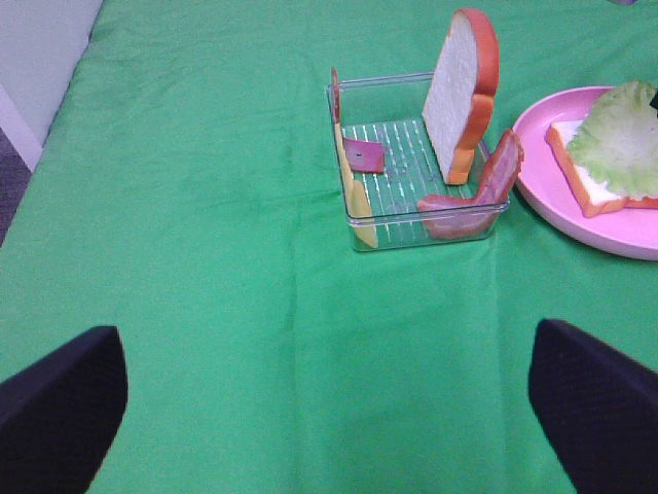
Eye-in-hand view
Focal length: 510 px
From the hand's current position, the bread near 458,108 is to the right.
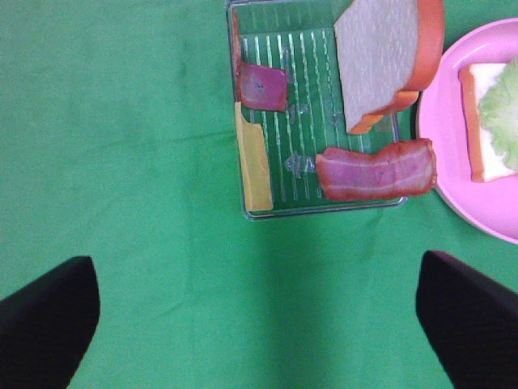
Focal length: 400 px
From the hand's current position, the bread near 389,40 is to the right.
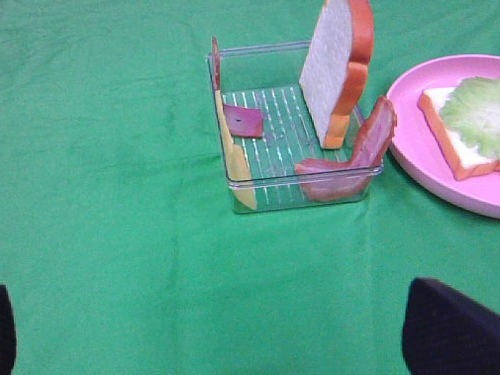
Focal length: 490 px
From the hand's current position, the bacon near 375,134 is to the right.
